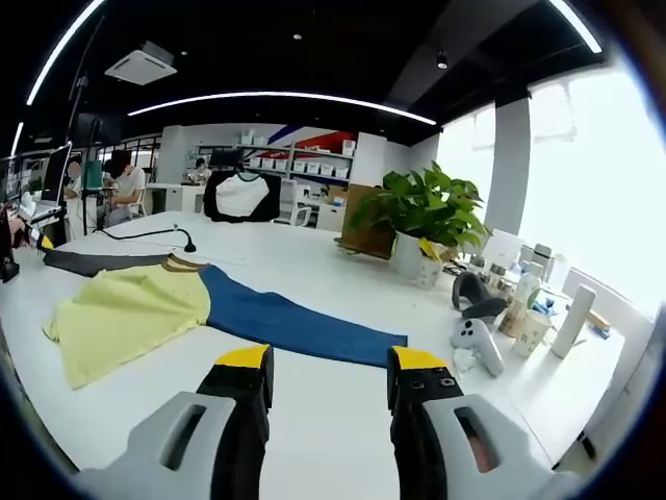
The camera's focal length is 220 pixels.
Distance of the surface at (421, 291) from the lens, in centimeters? It's roughly 55.7 centimeters from the lens.
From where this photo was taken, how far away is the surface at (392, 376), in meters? Estimated at 0.088 meters.
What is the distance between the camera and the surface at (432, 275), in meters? Around 0.562 meters.
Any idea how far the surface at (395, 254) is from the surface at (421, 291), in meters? 0.169 meters
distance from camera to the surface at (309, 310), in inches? It's roughly 15.1 inches from the lens.
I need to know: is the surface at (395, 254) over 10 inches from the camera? Yep
